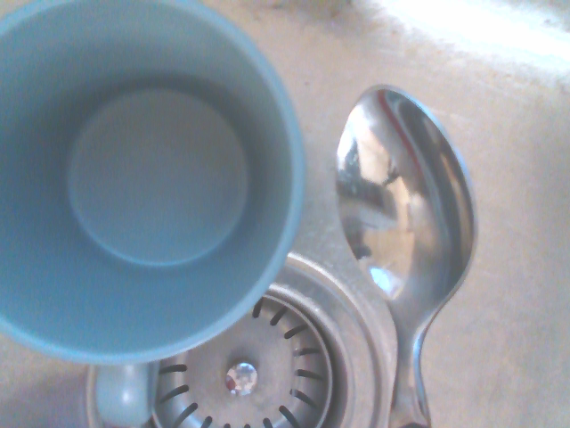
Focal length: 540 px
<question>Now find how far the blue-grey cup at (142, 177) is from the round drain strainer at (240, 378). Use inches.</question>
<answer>3.6</answer>
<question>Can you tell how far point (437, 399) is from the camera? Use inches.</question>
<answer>8.8</answer>
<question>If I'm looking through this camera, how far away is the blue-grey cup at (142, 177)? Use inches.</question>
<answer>8.0</answer>
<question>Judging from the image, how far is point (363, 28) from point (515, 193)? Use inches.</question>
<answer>3.6</answer>
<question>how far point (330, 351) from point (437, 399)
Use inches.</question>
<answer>1.9</answer>
